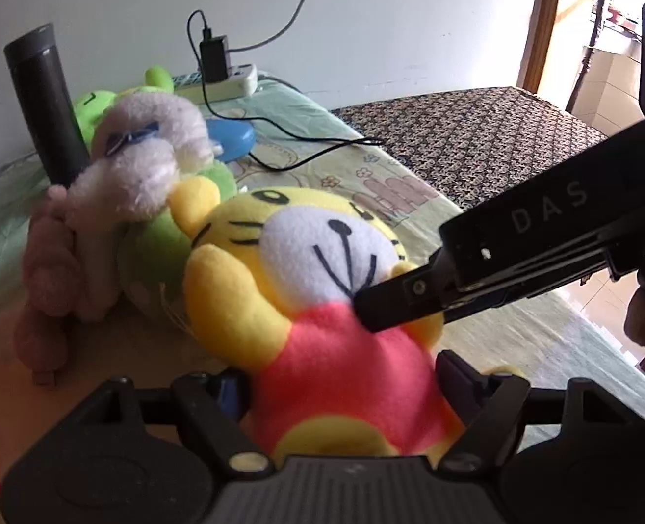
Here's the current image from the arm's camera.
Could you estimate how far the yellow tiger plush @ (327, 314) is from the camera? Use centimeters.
Roughly 13.8 centimeters.
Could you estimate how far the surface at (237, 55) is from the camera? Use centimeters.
Roughly 58.4 centimeters.
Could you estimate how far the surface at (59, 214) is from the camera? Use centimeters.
Roughly 20.7 centimeters.
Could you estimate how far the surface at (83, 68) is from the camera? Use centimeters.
Roughly 44.2 centimeters.
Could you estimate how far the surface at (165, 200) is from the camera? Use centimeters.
Roughly 16.9 centimeters.
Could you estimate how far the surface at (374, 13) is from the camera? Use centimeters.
Roughly 64.9 centimeters.
